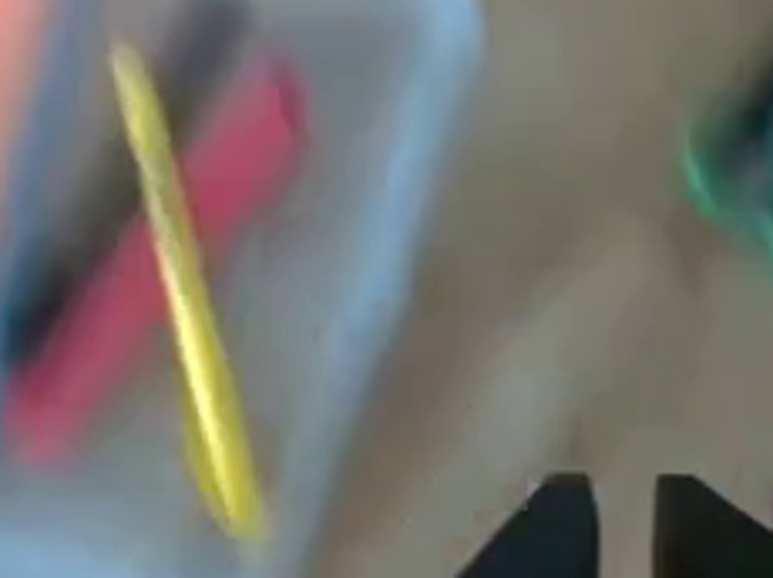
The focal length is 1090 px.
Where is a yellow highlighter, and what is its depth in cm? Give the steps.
Pixel: (216, 441)
Endpoints: (120, 44), (242, 547)
Size in pixels = √((242 − 120)² + (547 − 44)²) = 518 px
Physical size ≈ 15.9 cm
Distance from the camera = focal length × physical size ÷ size in pixels = 1090 × 15.9 ÷ 518 = 33.5 cm
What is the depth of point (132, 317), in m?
0.320
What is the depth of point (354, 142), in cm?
35.2
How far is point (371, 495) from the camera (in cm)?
33.4
